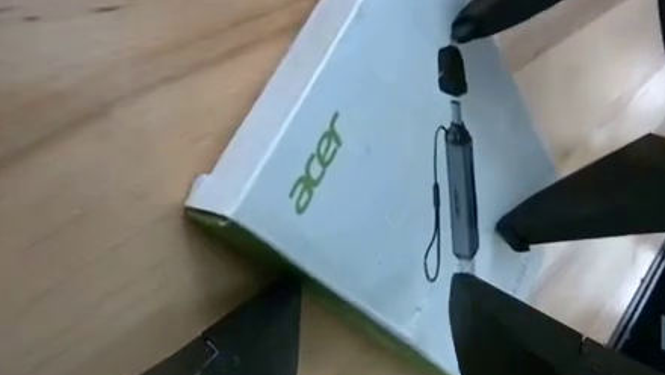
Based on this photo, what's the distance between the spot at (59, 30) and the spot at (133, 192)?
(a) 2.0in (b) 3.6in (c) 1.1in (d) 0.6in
c
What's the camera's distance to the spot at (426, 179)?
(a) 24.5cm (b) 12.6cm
b
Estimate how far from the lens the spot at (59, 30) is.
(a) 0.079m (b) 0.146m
a
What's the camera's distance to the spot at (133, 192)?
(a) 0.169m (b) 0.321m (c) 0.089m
c
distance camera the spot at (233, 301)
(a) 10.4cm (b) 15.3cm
a
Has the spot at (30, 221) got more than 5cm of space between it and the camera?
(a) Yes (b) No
a
